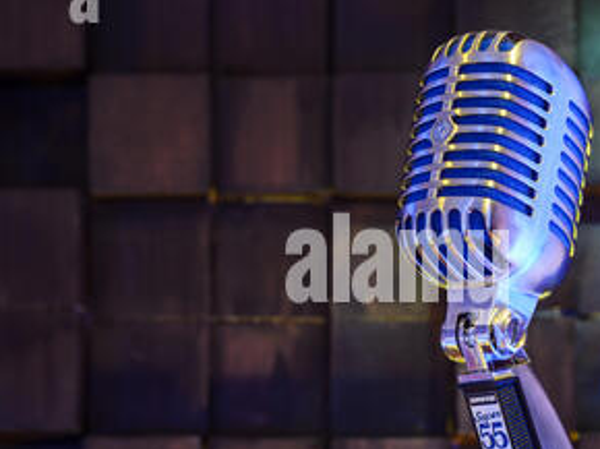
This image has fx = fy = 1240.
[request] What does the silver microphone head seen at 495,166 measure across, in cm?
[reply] 6.9
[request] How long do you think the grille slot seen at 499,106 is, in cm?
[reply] 3.6
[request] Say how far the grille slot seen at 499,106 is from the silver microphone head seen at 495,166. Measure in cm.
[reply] 2.4
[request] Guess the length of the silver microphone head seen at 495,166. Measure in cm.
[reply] 9.8
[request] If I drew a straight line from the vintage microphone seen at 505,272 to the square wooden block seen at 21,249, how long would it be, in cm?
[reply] 48.3
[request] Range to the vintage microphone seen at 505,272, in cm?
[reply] 47.6
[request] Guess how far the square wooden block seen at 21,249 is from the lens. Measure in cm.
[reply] 85.5
